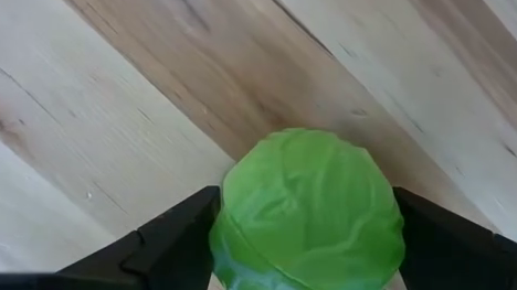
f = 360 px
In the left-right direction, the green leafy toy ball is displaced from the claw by 0.4 centimeters to the left.
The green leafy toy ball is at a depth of 7.9 centimeters.
